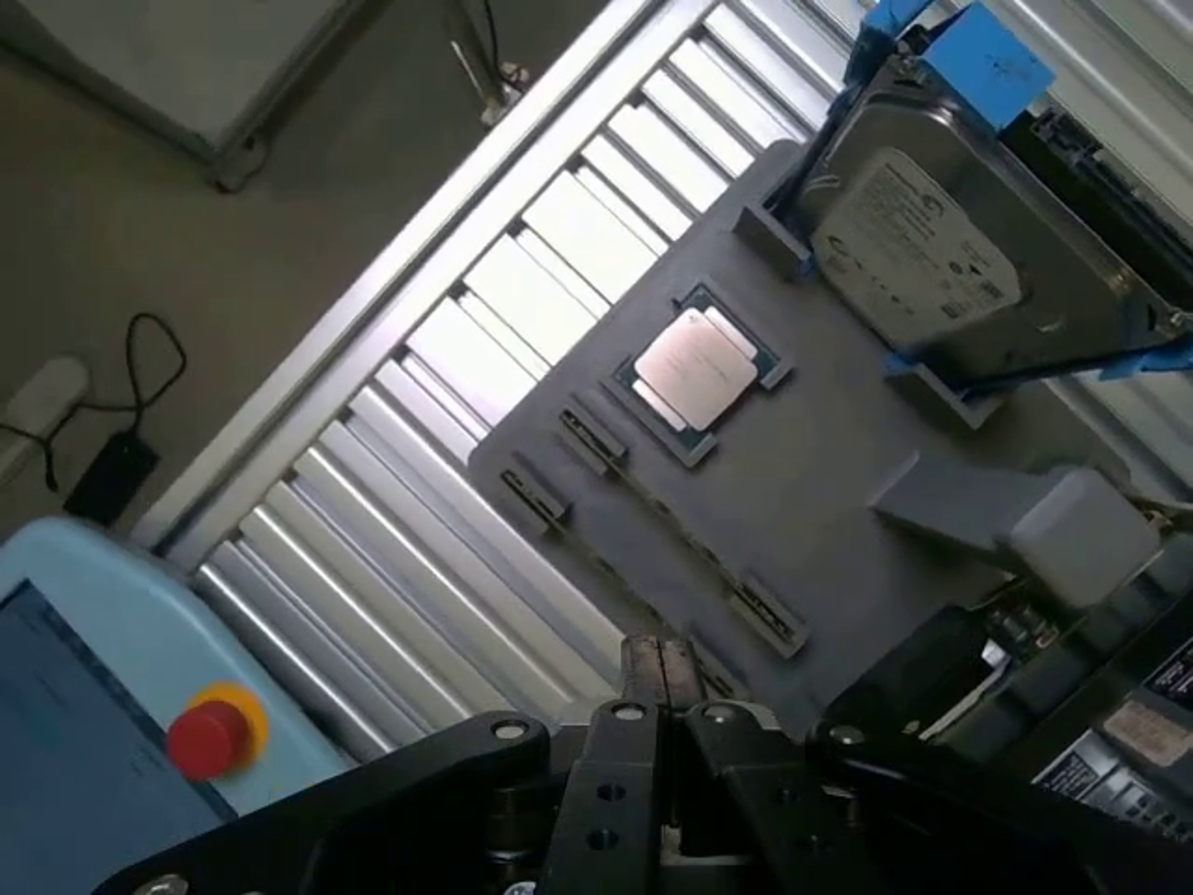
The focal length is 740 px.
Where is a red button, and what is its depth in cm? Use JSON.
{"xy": [209, 737], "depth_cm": 29.8}
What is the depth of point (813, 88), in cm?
33.0
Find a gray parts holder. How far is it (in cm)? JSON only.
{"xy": [739, 521], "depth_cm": 32.9}
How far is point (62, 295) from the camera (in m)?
1.255
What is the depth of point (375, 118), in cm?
118.9
